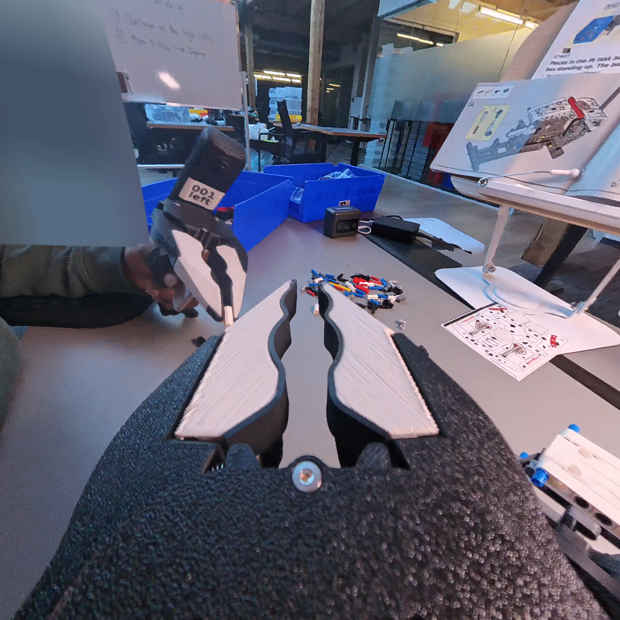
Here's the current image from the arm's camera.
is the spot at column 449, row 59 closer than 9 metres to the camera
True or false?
True
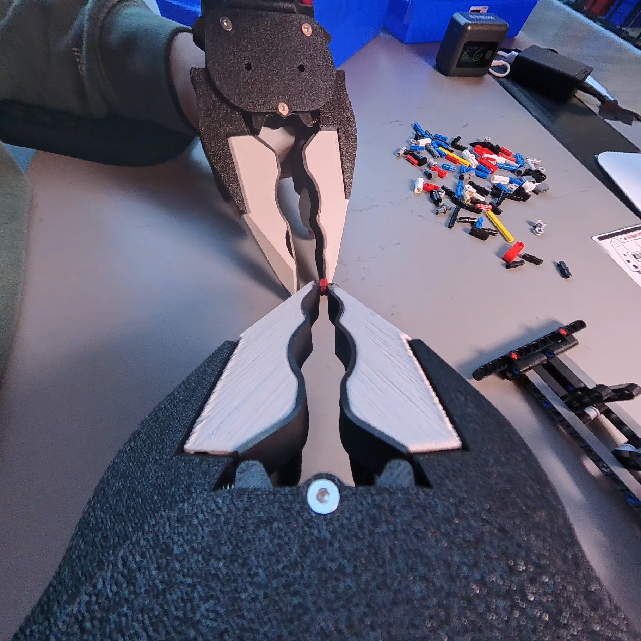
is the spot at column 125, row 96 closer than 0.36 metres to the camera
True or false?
True
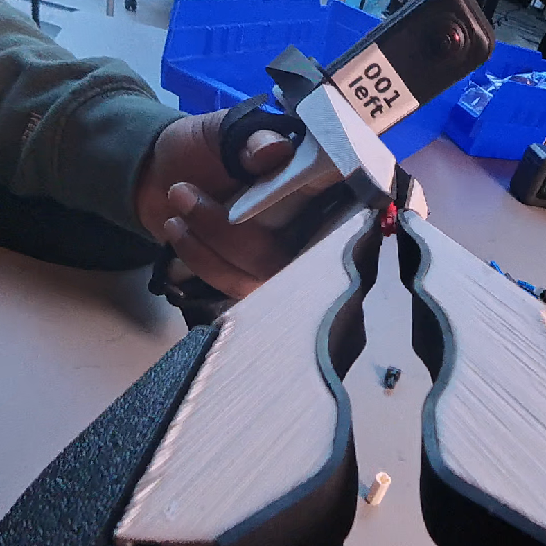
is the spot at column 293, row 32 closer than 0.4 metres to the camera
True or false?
False
